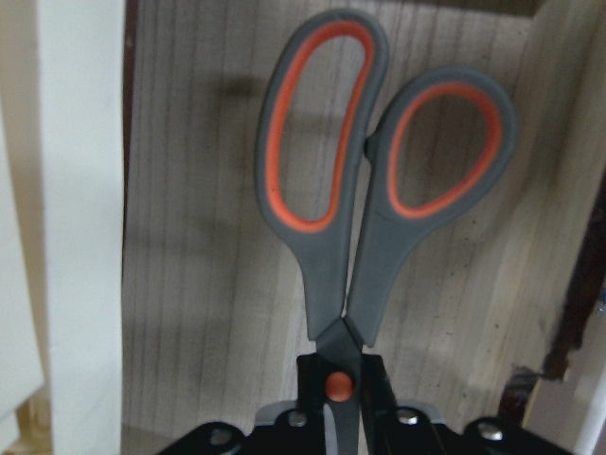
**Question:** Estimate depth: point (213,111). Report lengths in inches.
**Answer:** 7.8 in

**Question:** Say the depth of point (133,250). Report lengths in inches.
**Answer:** 8.7 in

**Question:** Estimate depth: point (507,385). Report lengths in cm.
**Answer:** 15.7 cm

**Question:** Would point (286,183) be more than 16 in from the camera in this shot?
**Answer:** no

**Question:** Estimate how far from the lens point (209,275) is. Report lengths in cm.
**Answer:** 21.7 cm

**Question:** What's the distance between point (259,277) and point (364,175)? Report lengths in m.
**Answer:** 0.073 m

